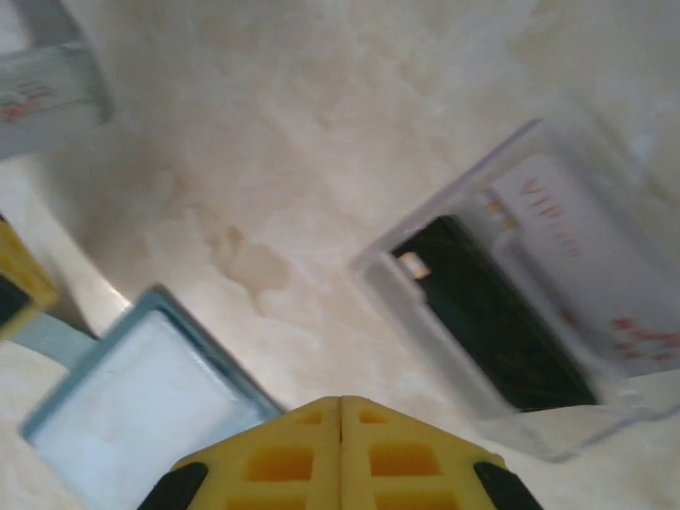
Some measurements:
Would a coin placed midway between the dark card seen at column 489, row 319 and the pale card seen at column 595, row 255 be on the left of the pale card seen at column 595, row 255 in the photo?
Answer:
yes
If I tell a helper to swap the pale card seen at column 595, row 255 with the dark card seen at column 489, row 319, in which direction would they carry the pale card seen at column 595, row 255 across the image, left or right?
Answer:
left
